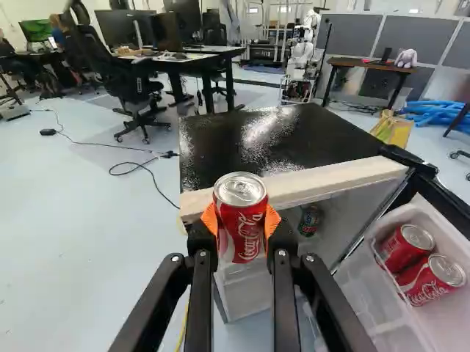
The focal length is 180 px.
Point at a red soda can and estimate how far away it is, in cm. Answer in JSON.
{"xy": [240, 236], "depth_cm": 18.6}
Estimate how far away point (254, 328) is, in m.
0.76
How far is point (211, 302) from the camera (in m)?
0.10
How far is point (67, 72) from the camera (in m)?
3.77
